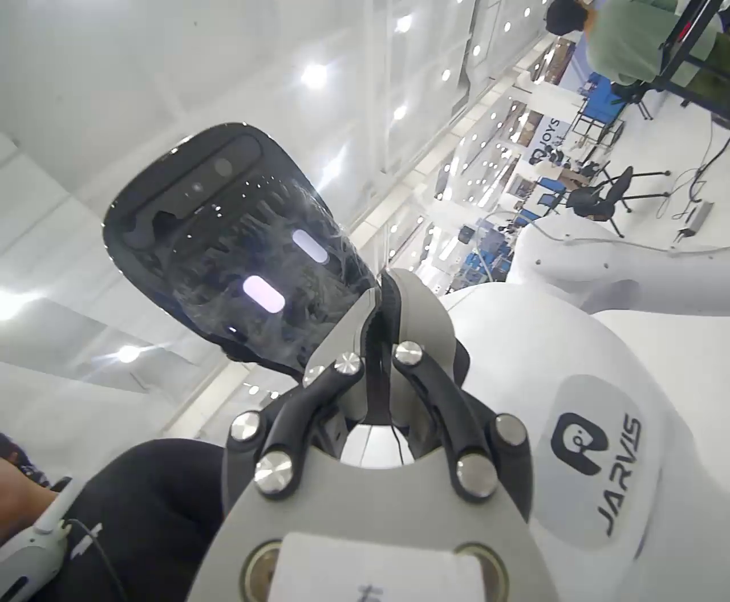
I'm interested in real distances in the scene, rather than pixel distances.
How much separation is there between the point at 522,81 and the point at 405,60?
134.82 inches

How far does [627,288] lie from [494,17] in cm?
680.9

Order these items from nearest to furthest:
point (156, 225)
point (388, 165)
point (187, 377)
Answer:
point (156, 225), point (187, 377), point (388, 165)

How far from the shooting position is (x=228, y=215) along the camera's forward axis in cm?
19.4

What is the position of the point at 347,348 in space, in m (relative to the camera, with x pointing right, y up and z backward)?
(-0.009, -0.022, -0.097)

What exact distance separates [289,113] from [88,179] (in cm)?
227.8

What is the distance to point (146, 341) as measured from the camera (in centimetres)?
340.7

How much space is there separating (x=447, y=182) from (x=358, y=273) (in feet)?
21.595

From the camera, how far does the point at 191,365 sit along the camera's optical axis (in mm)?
4020

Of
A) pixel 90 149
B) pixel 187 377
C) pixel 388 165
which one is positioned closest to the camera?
pixel 90 149

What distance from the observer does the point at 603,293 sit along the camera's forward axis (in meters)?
0.310

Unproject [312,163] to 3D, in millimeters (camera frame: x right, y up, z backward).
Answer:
(-878, 1785, -3960)

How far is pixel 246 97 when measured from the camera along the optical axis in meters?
2.941

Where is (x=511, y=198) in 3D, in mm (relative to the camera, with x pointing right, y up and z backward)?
(2912, 1849, -5752)

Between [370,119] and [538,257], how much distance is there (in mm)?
4633

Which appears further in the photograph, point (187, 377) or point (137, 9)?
point (187, 377)

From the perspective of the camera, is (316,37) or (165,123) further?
(316,37)

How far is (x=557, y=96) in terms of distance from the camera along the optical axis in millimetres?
5329

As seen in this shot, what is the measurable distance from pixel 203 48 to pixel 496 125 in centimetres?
583.3

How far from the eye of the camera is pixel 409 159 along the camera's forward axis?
5492mm

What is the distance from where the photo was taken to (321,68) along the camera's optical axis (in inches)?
127.91

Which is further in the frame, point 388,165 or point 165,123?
point 388,165

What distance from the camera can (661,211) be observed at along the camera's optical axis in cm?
217.2
